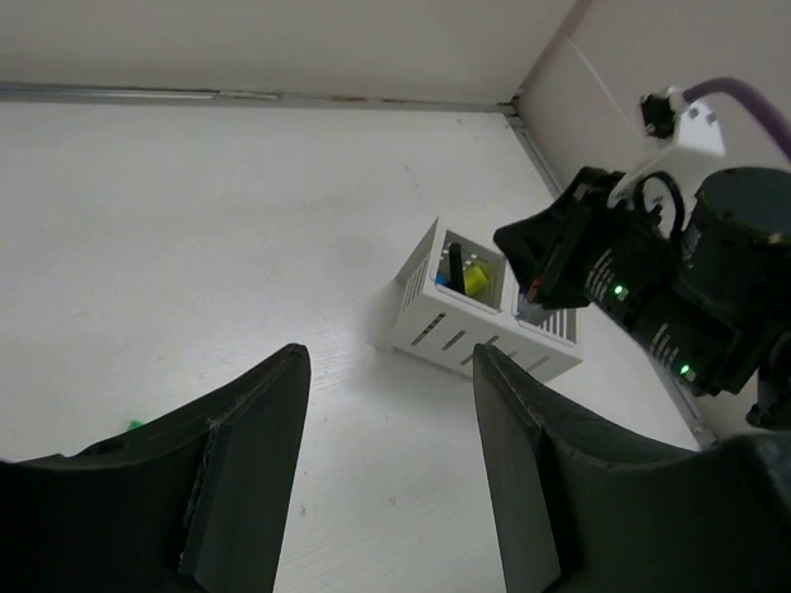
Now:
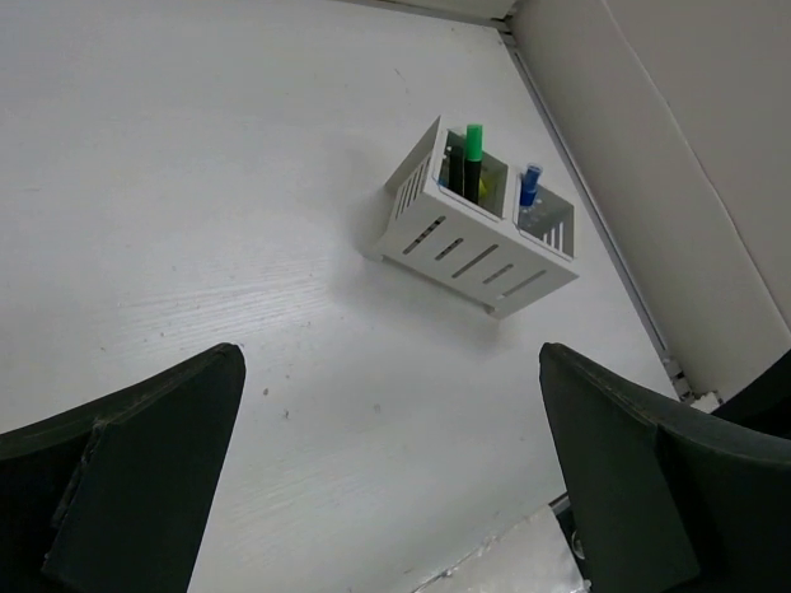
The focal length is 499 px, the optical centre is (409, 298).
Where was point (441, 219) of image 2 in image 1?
[443, 314]
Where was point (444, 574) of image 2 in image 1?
out of view
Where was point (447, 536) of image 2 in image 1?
out of view
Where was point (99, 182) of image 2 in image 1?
[136, 302]
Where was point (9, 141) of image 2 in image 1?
[63, 274]
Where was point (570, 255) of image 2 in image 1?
[572, 340]
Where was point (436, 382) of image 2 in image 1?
[451, 469]
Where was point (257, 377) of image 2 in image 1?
hidden
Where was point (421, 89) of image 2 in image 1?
[429, 181]
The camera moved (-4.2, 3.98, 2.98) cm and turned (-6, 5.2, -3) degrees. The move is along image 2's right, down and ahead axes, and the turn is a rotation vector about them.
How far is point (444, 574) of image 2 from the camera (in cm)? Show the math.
Same point in image 1: out of view, so can't triangulate
Depth ≈ 44.9 cm
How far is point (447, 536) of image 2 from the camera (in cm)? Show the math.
Same point in image 1: out of view, so can't triangulate
Depth ≈ 46.5 cm
